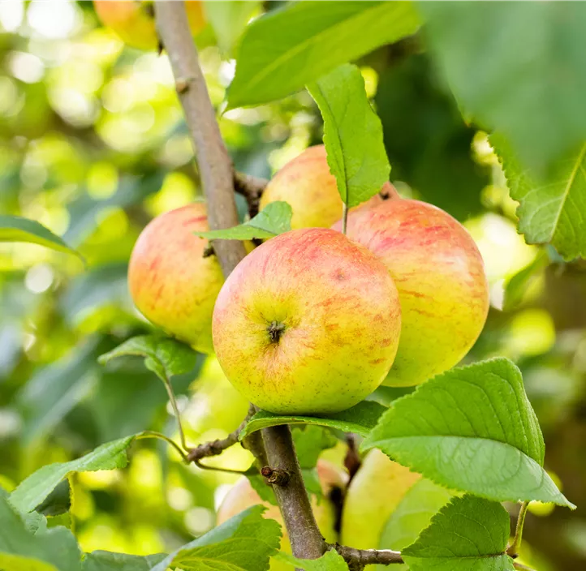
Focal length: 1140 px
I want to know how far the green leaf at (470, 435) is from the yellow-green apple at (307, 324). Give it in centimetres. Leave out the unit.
7.6
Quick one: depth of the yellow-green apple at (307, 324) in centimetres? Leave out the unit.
44.3
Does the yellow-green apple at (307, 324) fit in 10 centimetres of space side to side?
Yes
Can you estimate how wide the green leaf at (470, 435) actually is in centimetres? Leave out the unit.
4.9
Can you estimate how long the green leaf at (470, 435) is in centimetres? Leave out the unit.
7.4
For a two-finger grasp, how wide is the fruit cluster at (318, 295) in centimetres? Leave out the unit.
14.8
